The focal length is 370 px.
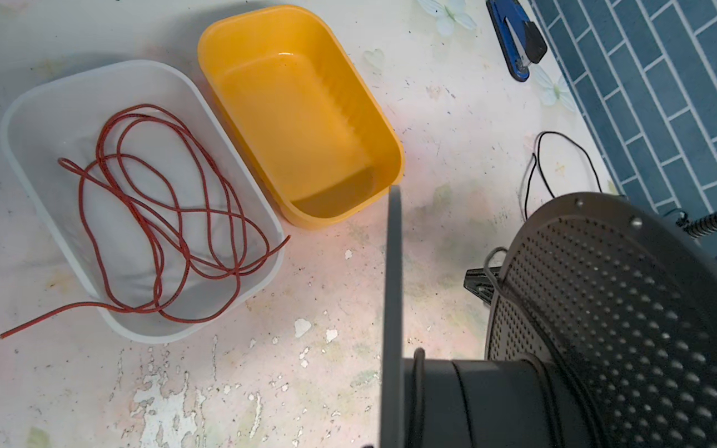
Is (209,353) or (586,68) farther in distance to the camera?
(586,68)

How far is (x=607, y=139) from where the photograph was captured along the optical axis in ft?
2.387

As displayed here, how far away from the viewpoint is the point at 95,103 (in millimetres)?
403

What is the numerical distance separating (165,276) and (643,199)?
814 millimetres

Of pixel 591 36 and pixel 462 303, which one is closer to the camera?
pixel 462 303

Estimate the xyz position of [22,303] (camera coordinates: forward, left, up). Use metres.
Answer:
(0.363, 0.306, -0.068)

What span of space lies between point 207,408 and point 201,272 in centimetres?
12.7

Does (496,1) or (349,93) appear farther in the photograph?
(496,1)

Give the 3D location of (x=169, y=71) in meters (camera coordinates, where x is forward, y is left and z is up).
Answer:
(0.401, 0.189, 0.142)

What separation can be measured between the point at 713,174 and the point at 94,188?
34.71 inches

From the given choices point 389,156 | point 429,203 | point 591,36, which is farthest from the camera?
point 591,36

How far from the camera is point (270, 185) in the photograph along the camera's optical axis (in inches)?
16.04

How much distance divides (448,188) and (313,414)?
335mm

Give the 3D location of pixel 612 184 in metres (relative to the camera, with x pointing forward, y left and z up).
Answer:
(0.669, -0.475, 0.068)

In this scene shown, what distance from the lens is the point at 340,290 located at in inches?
17.88

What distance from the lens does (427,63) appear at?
0.607m

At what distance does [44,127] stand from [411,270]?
1.338 feet

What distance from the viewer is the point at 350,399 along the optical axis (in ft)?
1.379

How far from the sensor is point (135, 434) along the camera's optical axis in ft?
1.170

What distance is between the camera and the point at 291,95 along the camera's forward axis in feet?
1.668

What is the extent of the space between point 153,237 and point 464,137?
443mm

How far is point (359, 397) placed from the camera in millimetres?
424

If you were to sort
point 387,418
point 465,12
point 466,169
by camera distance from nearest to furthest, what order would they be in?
point 387,418, point 466,169, point 465,12
